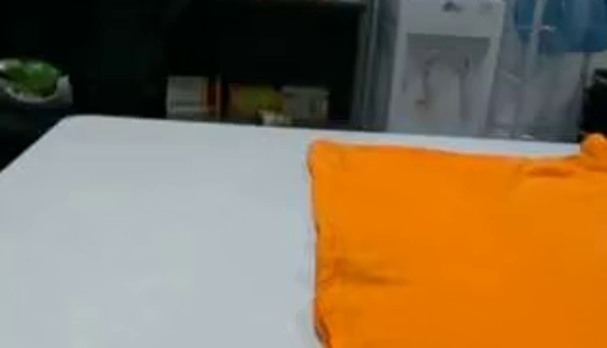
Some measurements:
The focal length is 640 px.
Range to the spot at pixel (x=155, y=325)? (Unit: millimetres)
371 millimetres
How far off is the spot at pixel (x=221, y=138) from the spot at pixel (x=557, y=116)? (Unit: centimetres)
183.1 centimetres
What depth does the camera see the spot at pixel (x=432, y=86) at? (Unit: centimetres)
182.4 centimetres
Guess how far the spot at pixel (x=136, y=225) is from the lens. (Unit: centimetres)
49.8 centimetres
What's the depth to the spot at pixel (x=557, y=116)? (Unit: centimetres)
224.9 centimetres
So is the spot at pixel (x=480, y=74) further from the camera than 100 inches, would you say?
nope
